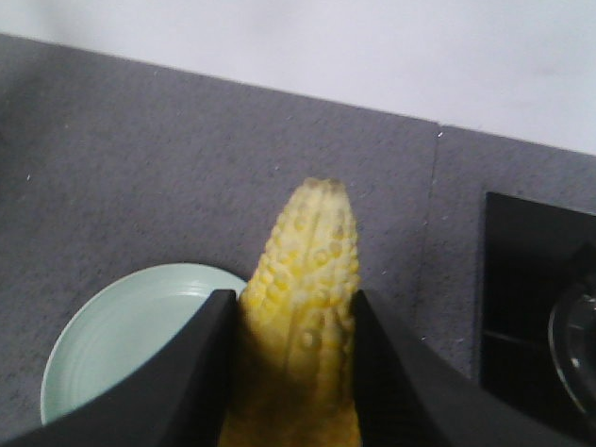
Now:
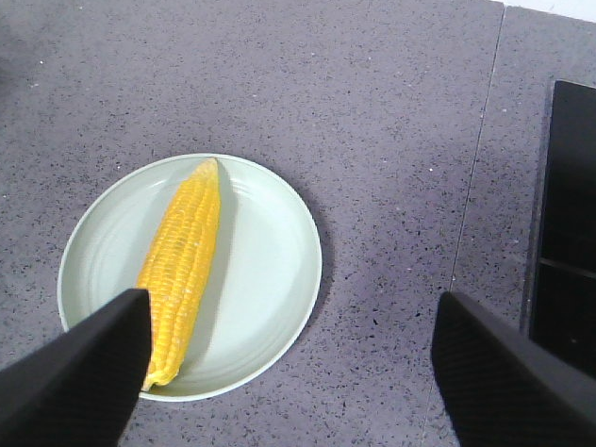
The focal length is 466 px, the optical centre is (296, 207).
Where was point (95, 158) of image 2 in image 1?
[78, 268]
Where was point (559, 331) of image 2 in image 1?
hidden
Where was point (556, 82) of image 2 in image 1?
[487, 193]
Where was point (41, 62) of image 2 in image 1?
[27, 177]
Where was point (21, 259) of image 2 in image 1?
[5, 368]
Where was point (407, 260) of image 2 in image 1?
hidden
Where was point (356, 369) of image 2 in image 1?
out of view
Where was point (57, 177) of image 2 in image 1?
[41, 287]
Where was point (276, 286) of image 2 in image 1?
hidden
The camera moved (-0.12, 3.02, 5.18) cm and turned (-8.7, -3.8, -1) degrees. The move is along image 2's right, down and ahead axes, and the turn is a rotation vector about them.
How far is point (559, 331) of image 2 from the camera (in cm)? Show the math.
Match in image 1: hidden, so can't triangulate
Depth ~ 34.8 cm
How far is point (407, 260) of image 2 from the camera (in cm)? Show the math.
Match in image 1: hidden, so can't triangulate
Depth ~ 38.1 cm
